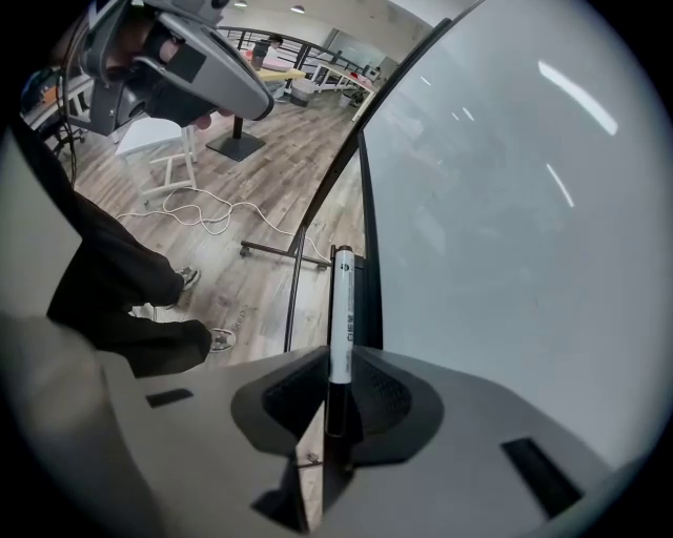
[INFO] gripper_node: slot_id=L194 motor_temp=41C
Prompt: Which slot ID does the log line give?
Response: The log line gives the slot ID as L194.

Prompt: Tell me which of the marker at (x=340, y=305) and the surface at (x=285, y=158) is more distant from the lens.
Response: surface at (x=285, y=158)

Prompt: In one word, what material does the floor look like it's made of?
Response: Wood

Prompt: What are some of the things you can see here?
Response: Whiteboard, marker, stool, white cable, grippers, people

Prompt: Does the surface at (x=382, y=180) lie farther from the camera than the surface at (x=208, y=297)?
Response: no

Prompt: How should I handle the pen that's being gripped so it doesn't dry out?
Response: Keep its cap on when not writing

